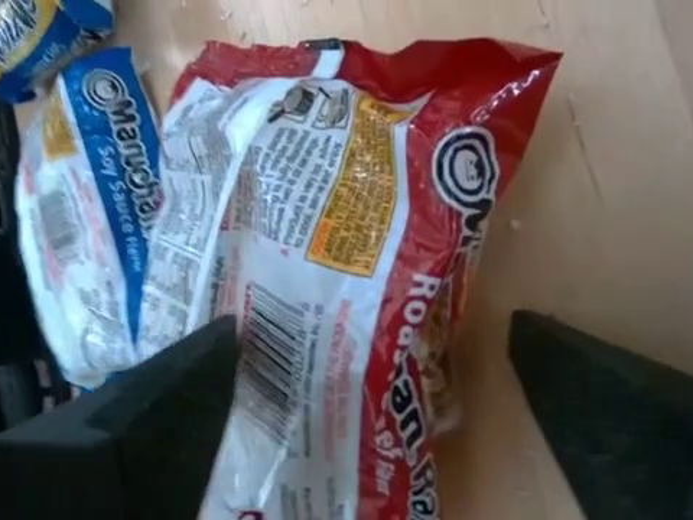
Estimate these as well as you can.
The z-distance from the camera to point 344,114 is 0.09 meters.
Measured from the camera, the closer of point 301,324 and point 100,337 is point 301,324.
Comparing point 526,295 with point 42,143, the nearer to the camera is point 526,295.
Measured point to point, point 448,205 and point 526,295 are 0.04 meters apart.
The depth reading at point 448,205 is 0.08 meters.
